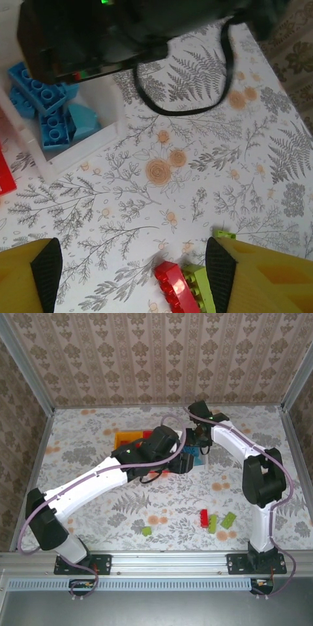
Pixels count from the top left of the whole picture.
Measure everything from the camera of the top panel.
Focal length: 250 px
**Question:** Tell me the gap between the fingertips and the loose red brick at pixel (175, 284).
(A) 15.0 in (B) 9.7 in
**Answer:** (B)

